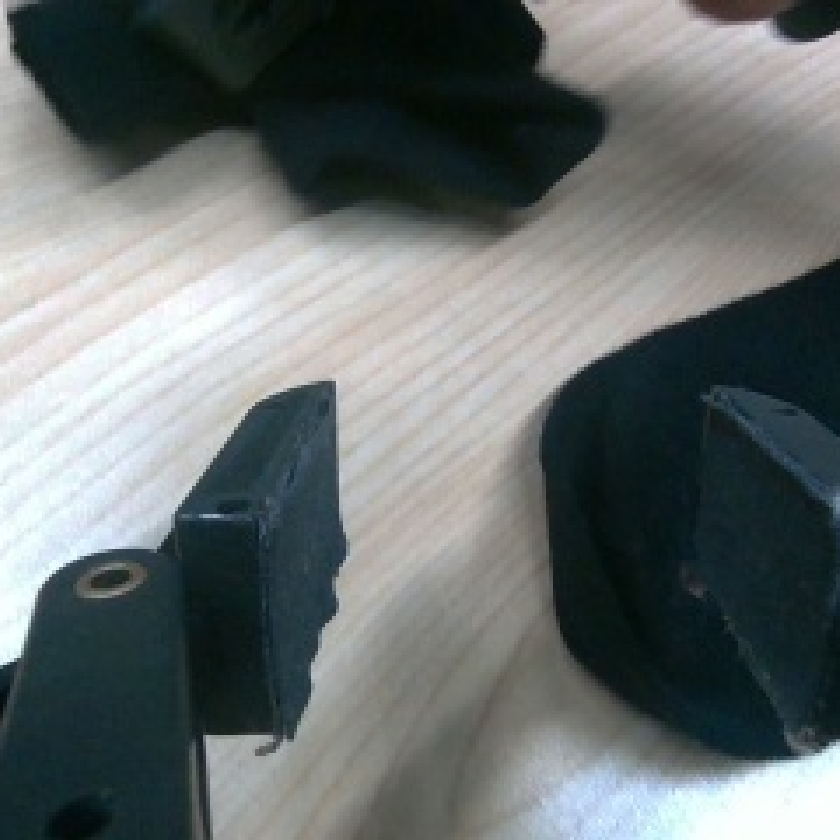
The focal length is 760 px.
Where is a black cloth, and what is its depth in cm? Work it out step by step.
Location: (404, 110)
Edges: (54, 103), (593, 103)
Size in the image = 593 - 54 = 539 px
Physical size ≈ 13.0 cm
Depth = focal length * physical size / size in the image = 760 * 13.0 / 539 = 18.3 cm
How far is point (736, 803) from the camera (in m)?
0.12
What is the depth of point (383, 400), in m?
0.15
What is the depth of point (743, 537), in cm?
8.9
